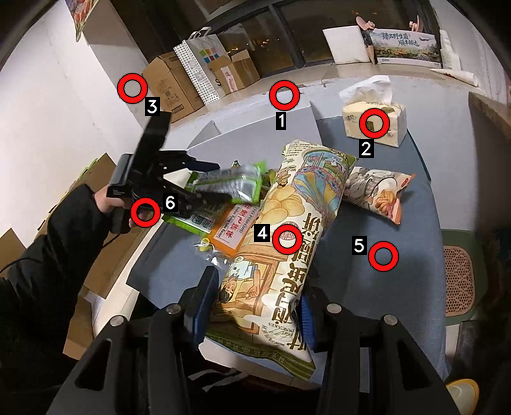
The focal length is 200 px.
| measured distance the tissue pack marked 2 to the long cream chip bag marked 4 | 378 millimetres. |
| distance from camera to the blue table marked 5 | 203 millimetres. |
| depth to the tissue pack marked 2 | 312 millimetres. |
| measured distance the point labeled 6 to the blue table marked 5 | 347 millimetres. |
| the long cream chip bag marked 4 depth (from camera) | 104 millimetres. |
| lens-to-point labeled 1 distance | 457 millimetres. |
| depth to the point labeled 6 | 280 millimetres. |
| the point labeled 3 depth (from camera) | 745 millimetres. |
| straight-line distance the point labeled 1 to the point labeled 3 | 885 millimetres. |
